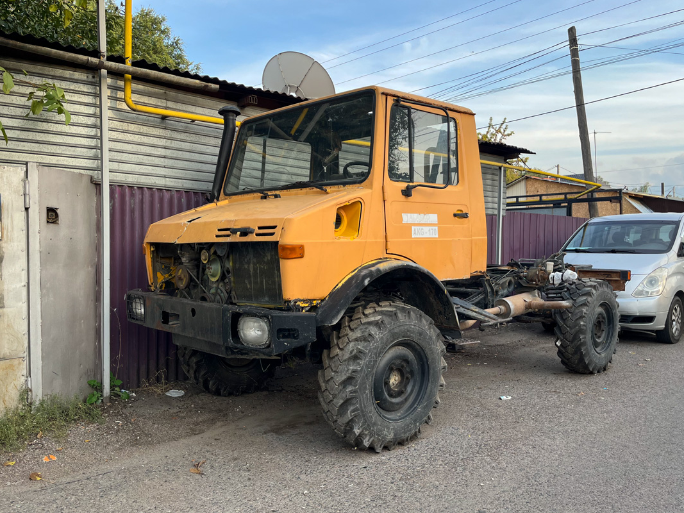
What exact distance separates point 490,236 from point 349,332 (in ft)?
24.1

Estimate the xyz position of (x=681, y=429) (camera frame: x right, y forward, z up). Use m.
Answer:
(2.69, 4.18, -1.37)

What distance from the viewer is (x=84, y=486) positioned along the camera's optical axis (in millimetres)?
3402

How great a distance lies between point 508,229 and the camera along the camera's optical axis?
1100cm

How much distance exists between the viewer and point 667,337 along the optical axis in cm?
738

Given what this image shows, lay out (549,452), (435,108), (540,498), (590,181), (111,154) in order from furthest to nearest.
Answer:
(590,181) → (111,154) → (435,108) → (549,452) → (540,498)

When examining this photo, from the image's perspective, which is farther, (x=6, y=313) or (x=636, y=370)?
(x=636, y=370)

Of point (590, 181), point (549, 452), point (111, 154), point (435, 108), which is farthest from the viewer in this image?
point (590, 181)

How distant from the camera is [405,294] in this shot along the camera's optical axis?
446 cm

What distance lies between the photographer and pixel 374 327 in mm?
3679

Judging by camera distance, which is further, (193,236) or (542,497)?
(193,236)

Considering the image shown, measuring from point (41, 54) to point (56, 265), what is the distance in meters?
2.04

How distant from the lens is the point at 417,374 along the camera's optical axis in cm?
404

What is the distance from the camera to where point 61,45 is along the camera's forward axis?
5162 millimetres

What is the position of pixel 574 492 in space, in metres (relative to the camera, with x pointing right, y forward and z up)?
(1.40, 3.19, -1.42)

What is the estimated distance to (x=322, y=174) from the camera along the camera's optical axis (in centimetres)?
428

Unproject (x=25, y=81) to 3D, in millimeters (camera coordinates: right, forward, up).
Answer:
(-3080, 5304, 1704)

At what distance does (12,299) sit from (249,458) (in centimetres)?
225

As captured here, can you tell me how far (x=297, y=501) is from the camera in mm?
3126

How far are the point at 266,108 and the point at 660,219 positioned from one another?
19.7 ft

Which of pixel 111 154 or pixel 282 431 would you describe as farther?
pixel 111 154

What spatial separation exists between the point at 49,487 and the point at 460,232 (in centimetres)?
355

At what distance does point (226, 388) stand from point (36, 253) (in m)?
2.03
